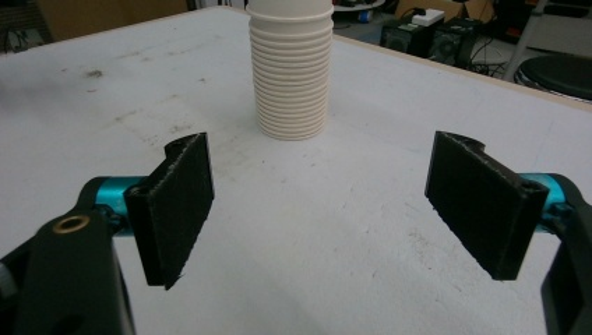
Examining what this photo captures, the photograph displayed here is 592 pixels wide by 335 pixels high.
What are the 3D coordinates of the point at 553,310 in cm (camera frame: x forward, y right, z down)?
(6.6, 5.6, 3.1)

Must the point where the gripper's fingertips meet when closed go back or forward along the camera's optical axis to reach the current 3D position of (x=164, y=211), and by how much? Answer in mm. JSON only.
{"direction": "back", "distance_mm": 38}

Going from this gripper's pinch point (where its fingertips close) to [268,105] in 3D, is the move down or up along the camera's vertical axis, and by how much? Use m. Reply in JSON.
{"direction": "up", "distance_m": 0.063}

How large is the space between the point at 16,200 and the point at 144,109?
0.148 meters

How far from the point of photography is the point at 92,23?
1.631 meters

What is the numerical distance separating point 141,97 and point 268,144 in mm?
188

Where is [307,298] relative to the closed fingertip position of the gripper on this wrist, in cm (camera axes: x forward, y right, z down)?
(6.7, -0.2, 7.1)

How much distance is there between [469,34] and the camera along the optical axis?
60.64 inches

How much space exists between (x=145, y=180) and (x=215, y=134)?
0.235 meters

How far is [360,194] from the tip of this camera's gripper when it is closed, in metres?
0.137

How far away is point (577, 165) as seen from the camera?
269 mm

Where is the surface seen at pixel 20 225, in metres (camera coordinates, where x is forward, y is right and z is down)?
(0.220, -0.201, 0.043)

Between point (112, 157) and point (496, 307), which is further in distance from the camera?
point (112, 157)

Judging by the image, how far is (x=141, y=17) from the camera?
68.96 inches

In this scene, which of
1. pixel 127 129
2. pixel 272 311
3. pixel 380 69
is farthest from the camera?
pixel 380 69

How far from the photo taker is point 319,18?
0.762 feet

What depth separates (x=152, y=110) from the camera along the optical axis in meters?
0.340

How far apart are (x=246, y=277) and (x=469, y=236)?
0.454ft

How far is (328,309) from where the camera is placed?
0.174 metres

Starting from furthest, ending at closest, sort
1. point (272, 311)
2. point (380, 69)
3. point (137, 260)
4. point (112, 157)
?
1. point (380, 69)
2. point (112, 157)
3. point (137, 260)
4. point (272, 311)

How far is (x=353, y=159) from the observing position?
27.4 cm

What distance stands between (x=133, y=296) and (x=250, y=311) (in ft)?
0.234

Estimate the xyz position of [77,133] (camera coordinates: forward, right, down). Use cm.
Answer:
(30.9, -22.4, -3.5)

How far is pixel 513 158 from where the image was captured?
0.906ft

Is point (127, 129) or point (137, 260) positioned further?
point (127, 129)

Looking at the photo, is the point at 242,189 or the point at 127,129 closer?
the point at 242,189

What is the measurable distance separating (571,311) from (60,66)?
574 millimetres
